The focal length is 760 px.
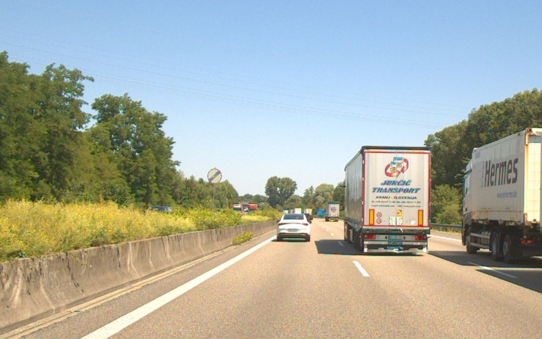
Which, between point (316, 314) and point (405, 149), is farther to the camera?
point (405, 149)

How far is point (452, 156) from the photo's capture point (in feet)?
87.7

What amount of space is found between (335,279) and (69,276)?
7.01m

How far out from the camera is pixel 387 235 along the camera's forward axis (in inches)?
1190

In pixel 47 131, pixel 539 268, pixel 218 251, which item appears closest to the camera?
pixel 539 268

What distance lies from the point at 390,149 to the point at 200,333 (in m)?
18.2

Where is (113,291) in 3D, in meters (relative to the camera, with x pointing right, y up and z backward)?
(-2.99, -2.20, -14.59)

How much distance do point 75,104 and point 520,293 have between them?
70615 mm

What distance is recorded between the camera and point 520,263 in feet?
75.0

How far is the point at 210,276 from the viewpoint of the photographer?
18581 millimetres

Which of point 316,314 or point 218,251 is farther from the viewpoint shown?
point 218,251

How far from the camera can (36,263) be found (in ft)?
36.5

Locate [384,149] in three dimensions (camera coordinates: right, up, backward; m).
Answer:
(4.05, 0.69, -26.92)

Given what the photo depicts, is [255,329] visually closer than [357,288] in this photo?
Yes

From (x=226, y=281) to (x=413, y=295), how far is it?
4.65m

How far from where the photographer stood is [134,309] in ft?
39.2

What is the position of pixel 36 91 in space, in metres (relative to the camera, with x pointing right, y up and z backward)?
(-23.06, 7.27, -77.41)

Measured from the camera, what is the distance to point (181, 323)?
10490mm

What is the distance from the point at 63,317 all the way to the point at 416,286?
7.68 metres

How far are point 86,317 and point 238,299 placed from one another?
126 inches

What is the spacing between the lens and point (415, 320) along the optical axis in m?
10.9

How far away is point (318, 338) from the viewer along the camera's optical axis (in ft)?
30.7

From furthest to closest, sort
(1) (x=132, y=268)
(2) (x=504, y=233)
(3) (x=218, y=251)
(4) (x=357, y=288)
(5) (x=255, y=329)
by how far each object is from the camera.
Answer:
(3) (x=218, y=251)
(2) (x=504, y=233)
(1) (x=132, y=268)
(4) (x=357, y=288)
(5) (x=255, y=329)
